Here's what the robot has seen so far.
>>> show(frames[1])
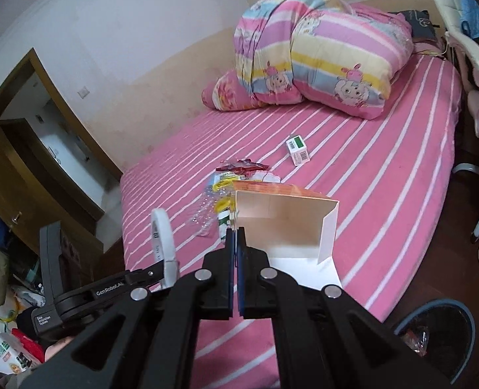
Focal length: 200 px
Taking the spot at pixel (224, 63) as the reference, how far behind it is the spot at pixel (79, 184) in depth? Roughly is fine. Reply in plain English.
The distance from the camera to the spot at pixel (79, 184) exceeds that to the spot at pixel (224, 63) by 29 inches.
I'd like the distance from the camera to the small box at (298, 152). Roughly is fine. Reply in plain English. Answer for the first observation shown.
The scene depth at the small box at (298, 152) is 18 inches.
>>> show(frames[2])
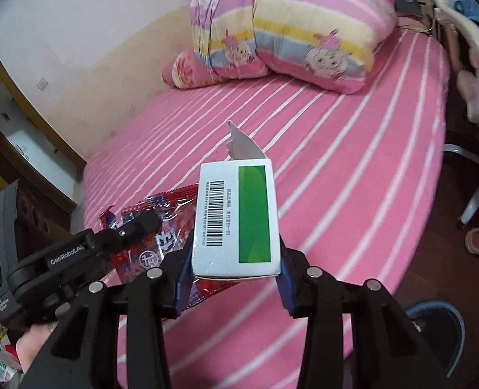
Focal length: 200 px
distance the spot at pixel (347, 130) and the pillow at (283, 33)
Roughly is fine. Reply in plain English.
The 3D distance between the spot at pixel (347, 130) and the pillow at (283, 33) comes to 11 inches.
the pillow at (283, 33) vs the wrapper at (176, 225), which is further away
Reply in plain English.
As for the pillow at (283, 33) and the wrapper at (176, 225), the farther away is the pillow.
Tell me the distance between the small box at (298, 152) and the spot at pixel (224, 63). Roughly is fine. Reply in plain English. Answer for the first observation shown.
distance from the small box at (298, 152) to the spot at pixel (224, 63) is roughly 66 inches
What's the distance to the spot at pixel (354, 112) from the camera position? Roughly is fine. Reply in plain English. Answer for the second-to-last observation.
The distance from the camera to the spot at pixel (354, 112) comes out to 19 inches.
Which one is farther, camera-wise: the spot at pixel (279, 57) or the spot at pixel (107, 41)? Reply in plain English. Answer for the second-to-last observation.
Measured from the camera, the farther of the spot at pixel (279, 57) and the spot at pixel (107, 41) is the spot at pixel (107, 41).
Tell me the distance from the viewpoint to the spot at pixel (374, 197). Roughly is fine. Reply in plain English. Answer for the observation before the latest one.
Measured from the camera, the spot at pixel (374, 197) is 12 inches away.
